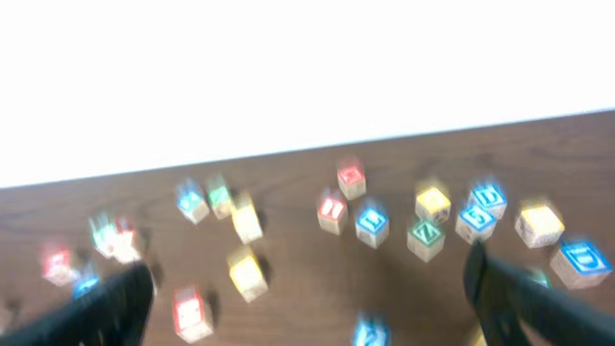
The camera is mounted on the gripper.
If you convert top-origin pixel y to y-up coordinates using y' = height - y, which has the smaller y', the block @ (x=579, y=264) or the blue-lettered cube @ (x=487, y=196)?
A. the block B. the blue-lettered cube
A
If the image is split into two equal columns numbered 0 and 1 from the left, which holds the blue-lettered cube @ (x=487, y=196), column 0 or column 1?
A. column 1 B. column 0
A
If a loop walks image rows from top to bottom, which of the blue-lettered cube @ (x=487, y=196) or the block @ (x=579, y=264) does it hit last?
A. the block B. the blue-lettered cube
A
